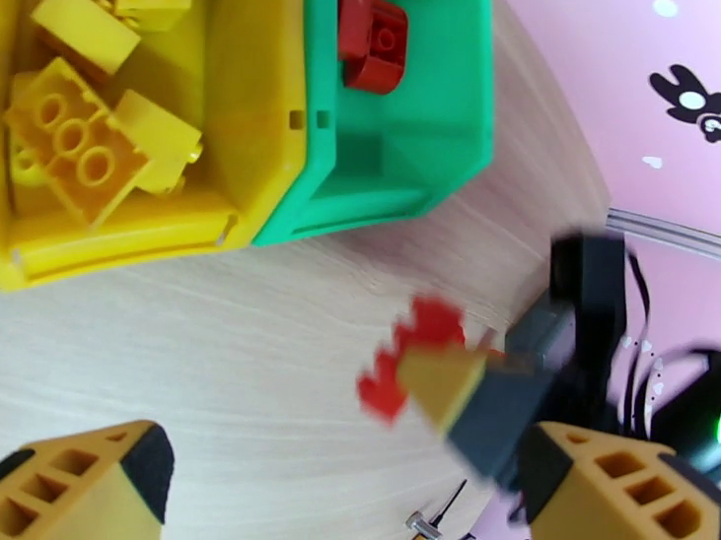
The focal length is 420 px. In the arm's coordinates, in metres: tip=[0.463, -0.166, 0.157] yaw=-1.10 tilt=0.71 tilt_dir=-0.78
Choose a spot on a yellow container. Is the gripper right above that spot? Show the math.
Yellow container: at (225, 70)
Going straight down, the gripper lands at: (165, 282)
Offset right in the picture ≈ 0.024 m
Offset up in the picture ≈ 0.101 m
Picture right, in the arm's axes = (cos(yaw), sin(yaw)) = (cos(-1.10), sin(-1.10)) = (0.454, -0.891)
Picture up, in the arm's axes = (-sin(yaw), cos(yaw)) = (0.891, 0.454)
Move = offset right × picture right + offset up × picture up = 0.024 × (0.454, -0.891) + 0.101 × (0.891, 0.454) = (0.101, 0.024) m
New position = tip + move = (0.463, -0.166) + (0.101, 0.024) = (0.564, -0.142) m
Length of the move = √(0.101² + 0.024²) = 0.104 m
Lined up (within 0.02 m)? 0.104 ≥ 0.02, so no
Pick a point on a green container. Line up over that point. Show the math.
Green container: at (387, 156)
Going straight down, the gripper lands at: (165, 282)
Offset right in the picture ≈ 0.146 m
Offset up in the picture ≈ 0.057 m
Picture right, in the arm's axes = (cos(yaw), sin(yaw)) = (cos(-1.10), sin(-1.10)) = (0.454, -0.891)
Picture up, in the arm's axes = (-sin(yaw), cos(yaw)) = (0.891, 0.454)
Move = offset right × picture right + offset up × picture up = 0.146 × (0.454, -0.891) + 0.057 × (0.891, 0.454) = (0.117, -0.104) m
New position = tip + move = (0.463, -0.166) + (0.117, -0.104) = (0.580, -0.270) m
Length of the move = √(0.117² + (-0.104)²) = 0.157 m
Lined up to begin with (within 0.02 m)? 0.157 ≥ 0.02, so no
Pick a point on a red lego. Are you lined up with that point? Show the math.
Red lego: at (376, 73)
Going straight down, the gripper lands at: (165, 282)
Offset right in the picture ≈ 0.117 m
Offset up in the picture ≈ 0.107 m
Picture right, in the arm's axes = (cos(yaw), sin(yaw)) = (cos(-1.10), sin(-1.10)) = (0.454, -0.891)
Picture up, in the arm's axes = (-sin(yaw), cos(yaw)) = (0.891, 0.454)
Move = offset right × picture right + offset up × picture up = 0.117 × (0.454, -0.891) + 0.107 × (0.891, 0.454) = (0.148, -0.056) m
New position = tip + move = (0.463, -0.166) + (0.148, -0.056) = (0.611, -0.222) m
Length of the move = √(0.148² + (-0.056)²) = 0.158 m
Lined up (within 0.02 m)? 0.158 ≥ 0.02, so no
